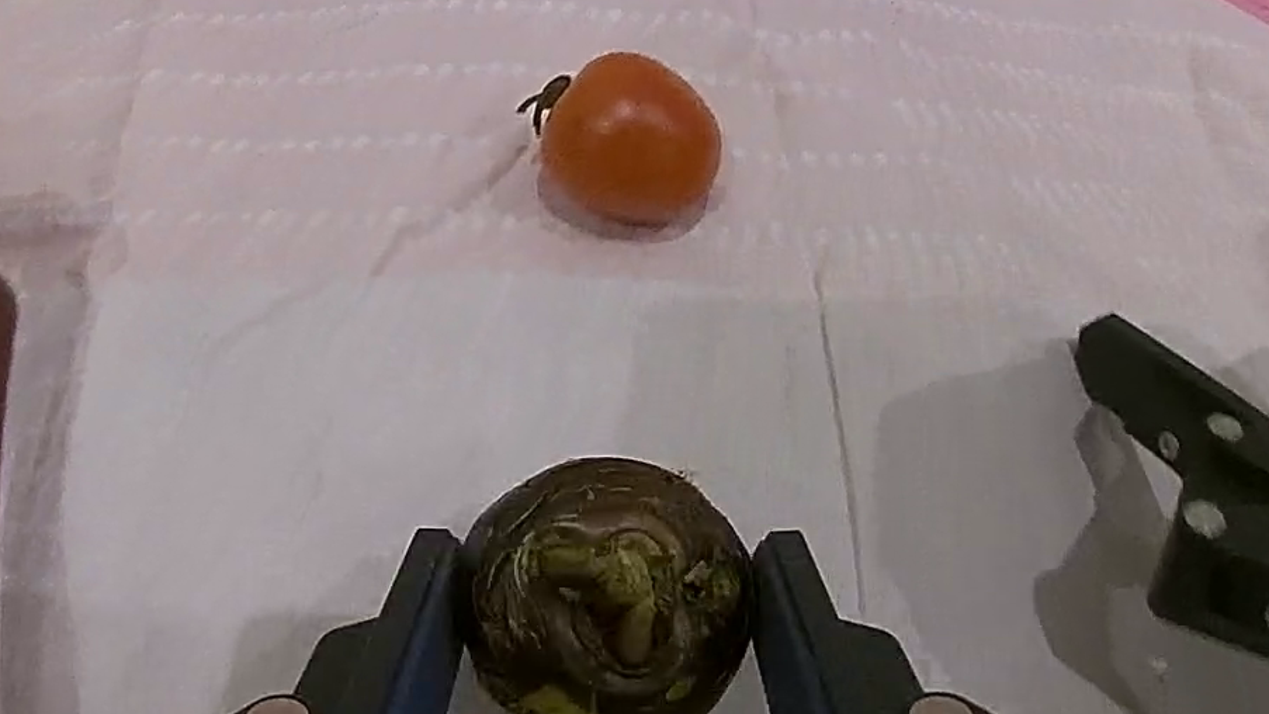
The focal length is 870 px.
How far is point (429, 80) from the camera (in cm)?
18.9
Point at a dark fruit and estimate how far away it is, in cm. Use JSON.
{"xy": [612, 598], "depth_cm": 10.1}
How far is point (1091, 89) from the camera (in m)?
0.212
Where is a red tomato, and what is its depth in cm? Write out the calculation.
Position in the image: (627, 141)
Edges: (589, 64), (668, 222)
Apparent span = √((668 - 589)² + (222 - 64)²) = 177 px
Physical span ≈ 3.4 cm
Distance = focal length × physical span / apparent span = 870 × 3.4 / 177 = 16.7 cm
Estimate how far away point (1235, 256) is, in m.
0.193
